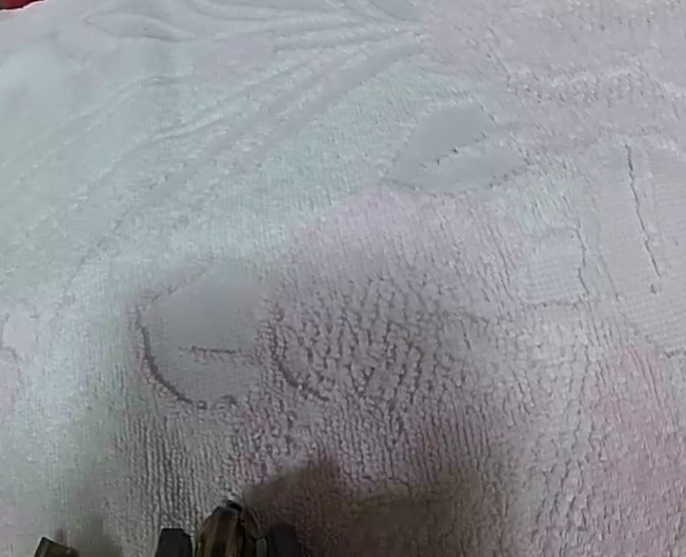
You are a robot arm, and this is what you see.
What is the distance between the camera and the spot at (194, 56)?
Approx. 23.3 centimetres.
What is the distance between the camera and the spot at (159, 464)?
Approx. 13.1 centimetres.
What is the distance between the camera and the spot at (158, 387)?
Approx. 14.2 centimetres.
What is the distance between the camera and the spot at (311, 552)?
Approx. 11.0 centimetres.
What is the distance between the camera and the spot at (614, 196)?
Approx. 13.2 centimetres.
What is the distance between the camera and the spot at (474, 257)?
Approx. 13.3 centimetres.
